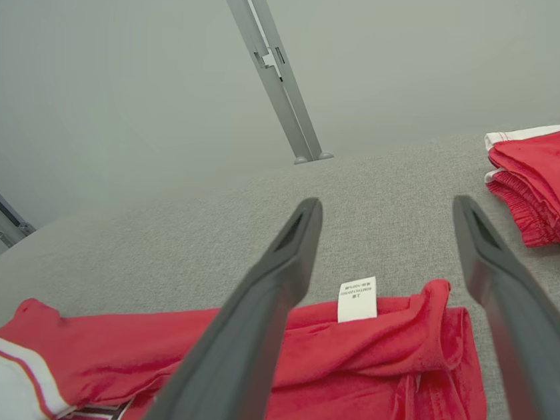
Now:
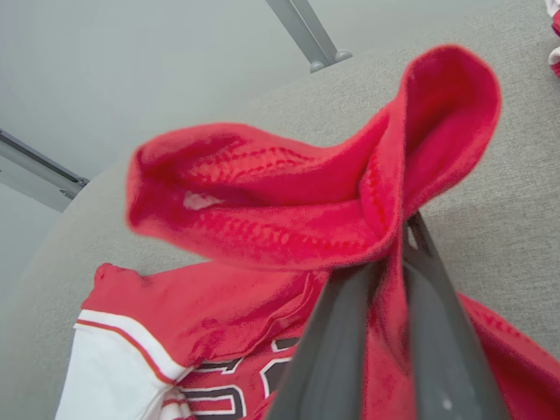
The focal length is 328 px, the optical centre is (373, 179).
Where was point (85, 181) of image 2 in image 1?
[28, 226]
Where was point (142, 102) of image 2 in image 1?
[123, 161]
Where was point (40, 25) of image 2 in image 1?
[55, 75]
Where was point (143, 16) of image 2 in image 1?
[156, 90]
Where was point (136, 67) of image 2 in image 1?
[131, 130]
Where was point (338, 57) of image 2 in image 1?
[321, 156]
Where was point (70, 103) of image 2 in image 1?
[50, 148]
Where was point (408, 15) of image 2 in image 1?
[386, 134]
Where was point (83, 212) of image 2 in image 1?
[37, 250]
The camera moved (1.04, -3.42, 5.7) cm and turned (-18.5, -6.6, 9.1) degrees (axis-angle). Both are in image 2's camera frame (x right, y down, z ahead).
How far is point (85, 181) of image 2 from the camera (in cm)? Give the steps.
In image 1: (28, 226)
Lens distortion: too large to triangulate
Depth by eye ≈ 115.1 cm
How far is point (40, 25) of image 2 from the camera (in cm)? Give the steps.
In image 1: (55, 75)
Lens distortion: too large to triangulate
Depth by eye ≈ 71.5 cm
